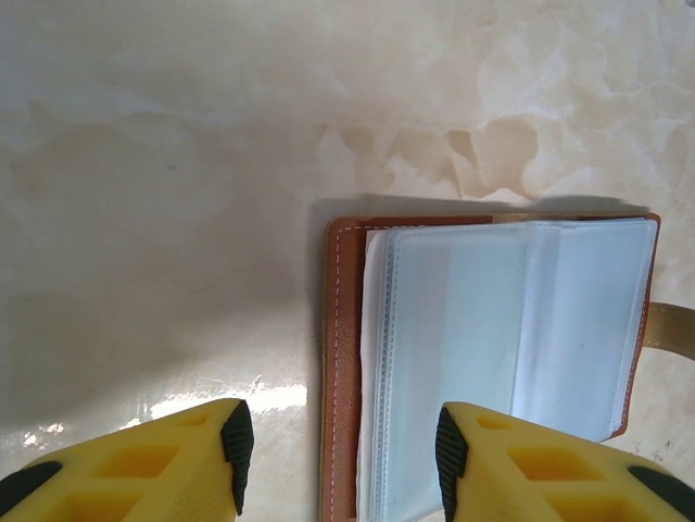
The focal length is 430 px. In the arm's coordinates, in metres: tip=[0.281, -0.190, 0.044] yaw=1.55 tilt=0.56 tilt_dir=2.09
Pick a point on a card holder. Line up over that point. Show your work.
Card holder: at (345, 359)
Going straight down, the gripper lands at: (290, 367)
Error right in the image ~ 0.014 m
Error up in the image ~ 0.002 m
Image right, in the arm's axes = (cos(yaw), sin(yaw)) = (cos(1.55), sin(1.55)) = (0.021, 1.000)
Image up, in the arm's axes = (-sin(yaw), cos(yaw)) = (-1.000, 0.021)
Move = error right * image right + error up * image up = 0.014 * (0.021, 1.000) + 0.002 * (-1.000, 0.021) = (-0.002, 0.014) m
Target = tip + move = (0.281, -0.190) + (-0.002, 0.014) = (0.279, -0.176) m
Length of the move = sqrt((-0.002)**2 + 0.014**2) = 0.014 m
Lined up already (within 0.02 m)? 0.014 < 0.02, so yes
